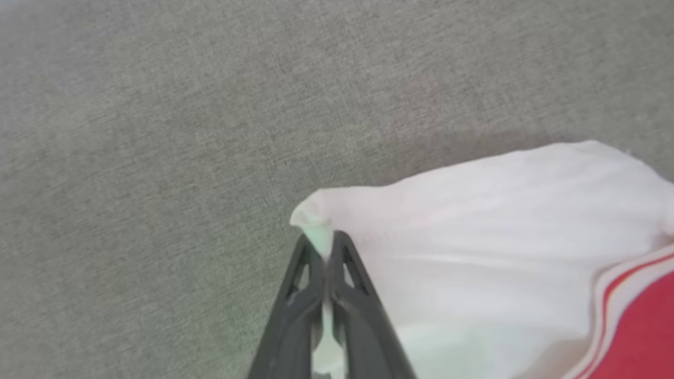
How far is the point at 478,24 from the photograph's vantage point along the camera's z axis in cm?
15.5

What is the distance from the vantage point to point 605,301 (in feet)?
0.46

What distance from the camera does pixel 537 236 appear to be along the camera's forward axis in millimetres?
140

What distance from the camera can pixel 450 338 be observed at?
5.35 inches

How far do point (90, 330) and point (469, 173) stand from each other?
0.571 ft

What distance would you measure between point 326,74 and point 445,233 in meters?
0.08

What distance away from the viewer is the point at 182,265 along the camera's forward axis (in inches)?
5.91

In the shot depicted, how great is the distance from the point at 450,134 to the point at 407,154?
2.1 cm

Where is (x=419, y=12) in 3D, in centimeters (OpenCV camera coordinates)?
(3.6, -7.8, 15.5)

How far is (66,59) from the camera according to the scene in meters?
0.16

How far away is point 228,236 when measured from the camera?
0.15 m

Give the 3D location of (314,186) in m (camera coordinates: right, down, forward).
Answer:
(-0.010, -0.001, 0.152)

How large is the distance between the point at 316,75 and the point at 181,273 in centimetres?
10.5

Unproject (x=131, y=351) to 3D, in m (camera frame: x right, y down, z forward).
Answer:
(-0.090, 0.071, 0.148)

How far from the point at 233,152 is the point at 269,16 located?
0.06m

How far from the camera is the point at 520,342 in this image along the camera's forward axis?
0.456ft

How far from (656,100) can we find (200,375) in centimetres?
23.4

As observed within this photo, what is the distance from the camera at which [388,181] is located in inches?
5.97
